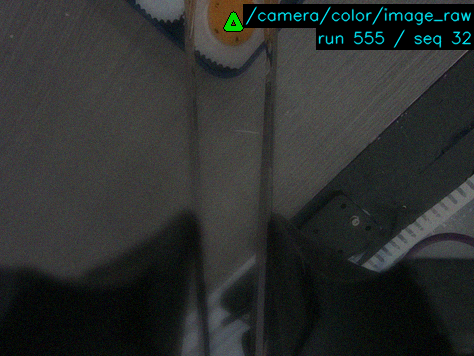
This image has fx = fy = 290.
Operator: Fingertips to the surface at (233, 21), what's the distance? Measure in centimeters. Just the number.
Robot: 17.7
